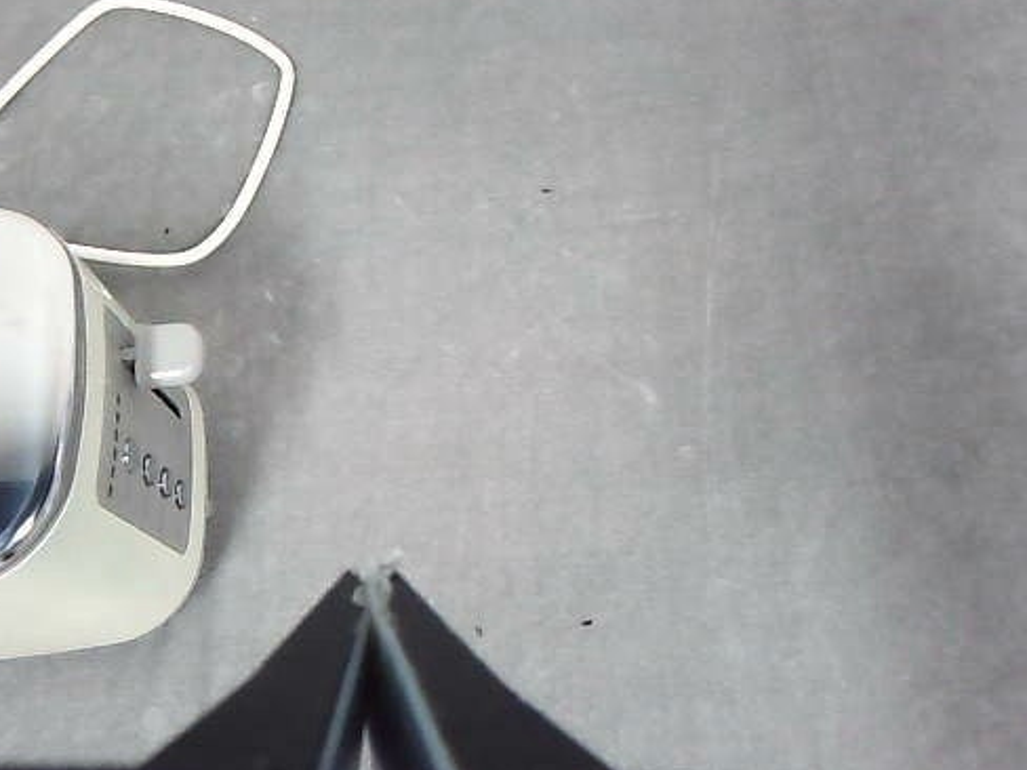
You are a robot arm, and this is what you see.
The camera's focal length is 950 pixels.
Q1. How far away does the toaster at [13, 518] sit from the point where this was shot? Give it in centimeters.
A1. 32.6

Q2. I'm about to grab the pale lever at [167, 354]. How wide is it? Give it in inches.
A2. 1.3

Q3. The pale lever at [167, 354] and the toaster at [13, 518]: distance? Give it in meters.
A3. 0.094

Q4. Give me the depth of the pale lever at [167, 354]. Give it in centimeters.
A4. 38.7

